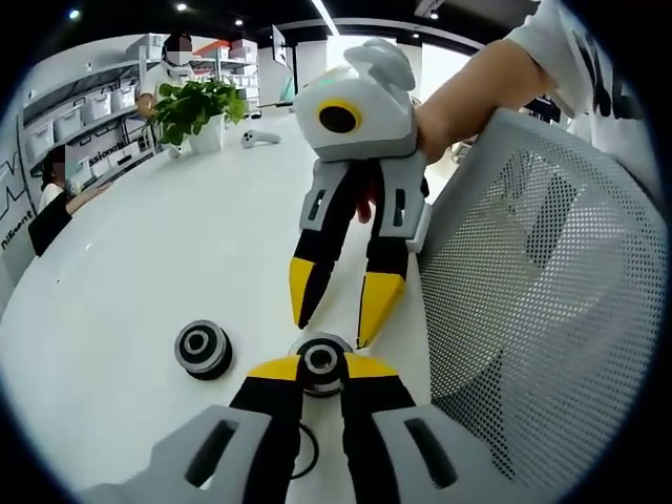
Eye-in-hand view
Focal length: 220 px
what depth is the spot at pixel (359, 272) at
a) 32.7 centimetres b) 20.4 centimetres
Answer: b) 20.4 centimetres
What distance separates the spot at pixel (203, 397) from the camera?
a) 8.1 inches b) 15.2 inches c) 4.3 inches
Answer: c) 4.3 inches
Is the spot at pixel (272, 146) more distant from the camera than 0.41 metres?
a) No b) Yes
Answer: b) Yes
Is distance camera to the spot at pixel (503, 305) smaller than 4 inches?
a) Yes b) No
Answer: b) No
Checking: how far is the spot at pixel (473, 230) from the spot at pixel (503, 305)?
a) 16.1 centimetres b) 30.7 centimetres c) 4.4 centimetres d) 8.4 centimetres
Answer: d) 8.4 centimetres
